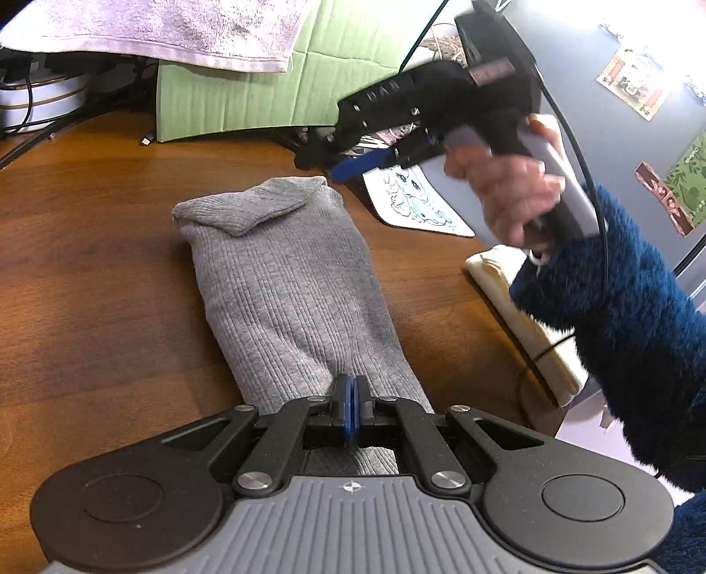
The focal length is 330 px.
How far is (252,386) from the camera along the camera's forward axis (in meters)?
0.147

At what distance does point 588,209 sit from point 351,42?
1.018 feet

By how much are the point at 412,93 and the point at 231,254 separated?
0.154 m

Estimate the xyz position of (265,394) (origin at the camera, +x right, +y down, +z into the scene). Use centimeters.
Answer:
(-4.0, 4.0, 14.4)

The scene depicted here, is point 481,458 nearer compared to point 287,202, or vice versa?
point 481,458

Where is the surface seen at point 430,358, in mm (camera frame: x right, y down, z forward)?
(61, 40, 250)

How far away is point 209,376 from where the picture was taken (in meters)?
0.155

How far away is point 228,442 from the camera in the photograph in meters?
0.073

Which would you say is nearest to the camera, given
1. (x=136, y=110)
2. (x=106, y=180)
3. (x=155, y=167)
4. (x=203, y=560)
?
(x=203, y=560)

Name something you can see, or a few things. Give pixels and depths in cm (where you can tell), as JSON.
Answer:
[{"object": "wooden table", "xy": [88, 273], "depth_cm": 14.7}, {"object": "grey ribbed garment", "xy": [291, 282], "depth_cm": 17.5}, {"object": "cream folded cloth", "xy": [525, 322]}, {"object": "fuzzy dark blue sleeve", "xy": [618, 308]}]

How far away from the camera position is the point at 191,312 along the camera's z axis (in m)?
0.173

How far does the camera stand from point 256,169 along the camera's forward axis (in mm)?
304

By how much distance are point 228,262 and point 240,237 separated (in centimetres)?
2.0

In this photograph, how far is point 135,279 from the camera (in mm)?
164

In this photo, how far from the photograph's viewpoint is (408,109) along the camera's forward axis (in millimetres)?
194

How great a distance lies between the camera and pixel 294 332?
0.160 metres

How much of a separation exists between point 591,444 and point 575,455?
104.5cm

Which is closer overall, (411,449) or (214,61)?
(411,449)
